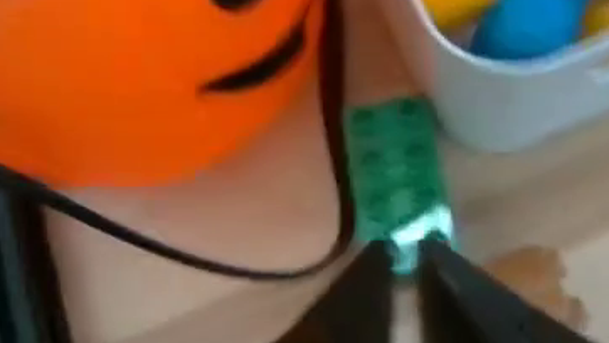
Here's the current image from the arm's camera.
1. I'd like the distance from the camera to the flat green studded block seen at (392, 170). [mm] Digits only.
188
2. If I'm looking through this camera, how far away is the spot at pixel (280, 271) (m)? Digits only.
0.21
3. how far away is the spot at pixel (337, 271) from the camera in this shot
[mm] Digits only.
201
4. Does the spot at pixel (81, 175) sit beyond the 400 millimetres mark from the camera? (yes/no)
no
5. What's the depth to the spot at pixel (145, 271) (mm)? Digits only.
217
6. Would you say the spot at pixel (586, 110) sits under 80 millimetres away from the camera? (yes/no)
no
